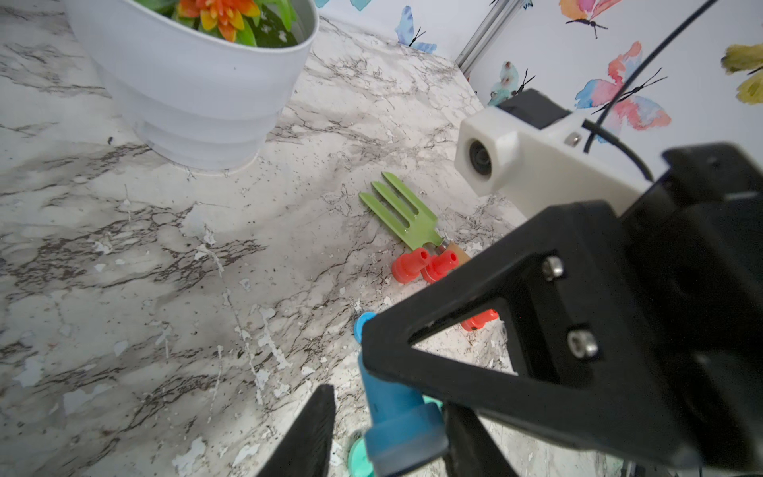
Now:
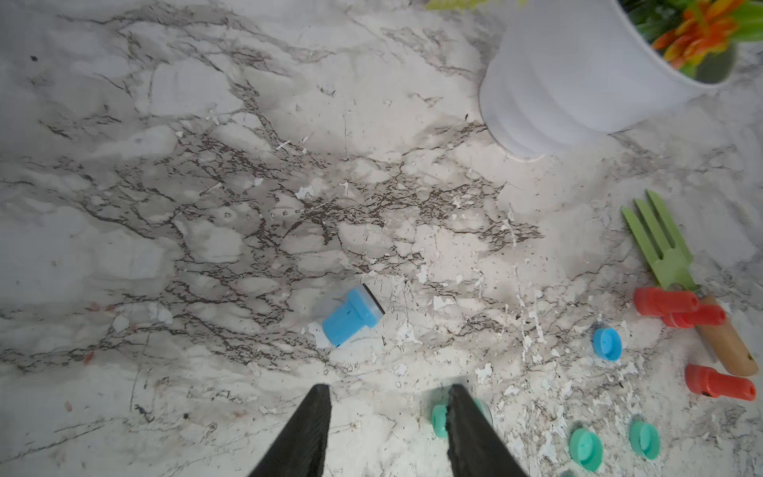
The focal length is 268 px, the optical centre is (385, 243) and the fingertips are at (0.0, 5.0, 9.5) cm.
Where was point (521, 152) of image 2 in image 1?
[212, 166]
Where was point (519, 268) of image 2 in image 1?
[234, 294]
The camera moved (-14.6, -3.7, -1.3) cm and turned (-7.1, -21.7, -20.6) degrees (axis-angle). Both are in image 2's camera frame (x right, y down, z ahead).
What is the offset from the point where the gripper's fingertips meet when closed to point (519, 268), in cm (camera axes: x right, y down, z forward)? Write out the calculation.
Same point in image 1: (234, 294)
Lens distortion: small
Without the rotation = (234, 294) rotated by (7.1, 21.7, 20.6) degrees = (346, 224)
Parallax in x = 346 - 519 = -173 px
Pixels from centre = 346 - 385 = -39 px
Depth = (focal length * move right - pixels from centre * move ahead) / parallax = (268 * (-14.6) - (-39) * (-1.3)) / (-173) = (-3912.8 - 50.7) / (-173) = -3963.5 / (-173) = 22.9 cm
Right of the camera = (x - centre x) * depth / focal length = (519 - 385) * 22.9 / 268 = 11.4 cm
Down from the camera = (y - centre y) * depth / focal length = (268 - 243) * 22.9 / 268 = 2.1 cm
From the fingertips = (right, down, depth) - fingertips = (11.4, 2.1, 22.9) - (0.0, 5.0, 9.5) = (11.4, -2.9, 13.4) cm
Between the fingers? no
